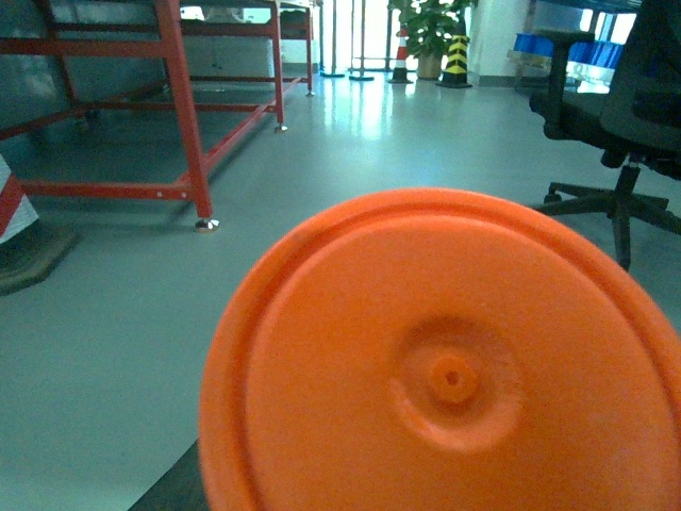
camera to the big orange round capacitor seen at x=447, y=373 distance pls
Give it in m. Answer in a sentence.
The estimated depth of the big orange round capacitor seen at x=447, y=373 from the camera is 0.08 m.
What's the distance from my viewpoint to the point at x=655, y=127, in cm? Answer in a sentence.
From the viewpoint of this photo, the point at x=655, y=127 is 104 cm away.
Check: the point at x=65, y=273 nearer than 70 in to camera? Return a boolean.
true
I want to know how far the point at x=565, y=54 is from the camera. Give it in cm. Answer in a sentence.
The distance between the lens and the point at x=565, y=54 is 120 cm.
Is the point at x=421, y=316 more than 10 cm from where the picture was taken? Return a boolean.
false
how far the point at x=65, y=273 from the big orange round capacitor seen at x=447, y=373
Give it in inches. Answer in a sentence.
The segment joining the point at x=65, y=273 and the big orange round capacitor seen at x=447, y=373 has a length of 55 in.
